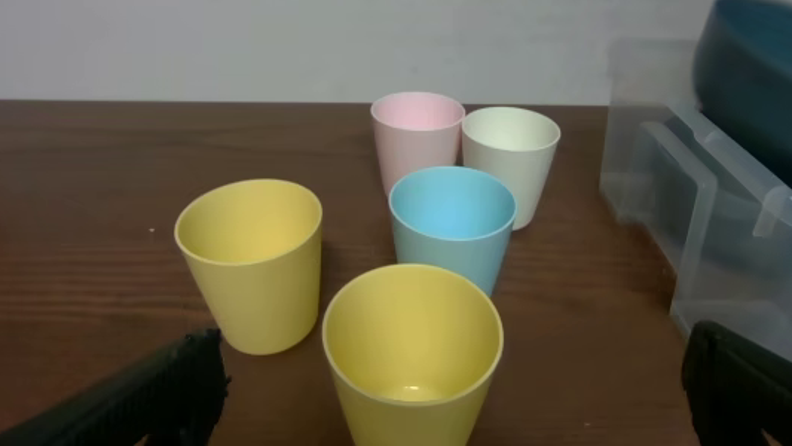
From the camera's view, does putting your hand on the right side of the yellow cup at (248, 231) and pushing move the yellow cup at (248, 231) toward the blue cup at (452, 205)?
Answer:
no
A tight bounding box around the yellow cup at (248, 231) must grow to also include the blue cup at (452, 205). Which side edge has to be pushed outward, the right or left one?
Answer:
right
